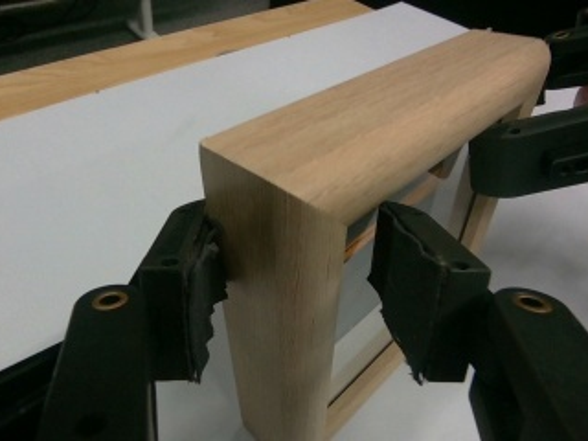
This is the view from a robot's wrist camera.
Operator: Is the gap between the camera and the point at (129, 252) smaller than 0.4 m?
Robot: Yes
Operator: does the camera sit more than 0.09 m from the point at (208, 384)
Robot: Yes
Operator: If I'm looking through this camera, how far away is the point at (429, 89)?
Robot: 0.103 m
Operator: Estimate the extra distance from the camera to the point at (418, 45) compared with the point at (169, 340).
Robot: 0.361 m
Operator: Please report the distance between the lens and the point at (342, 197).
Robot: 0.075 m
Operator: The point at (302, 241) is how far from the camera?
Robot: 0.075 m
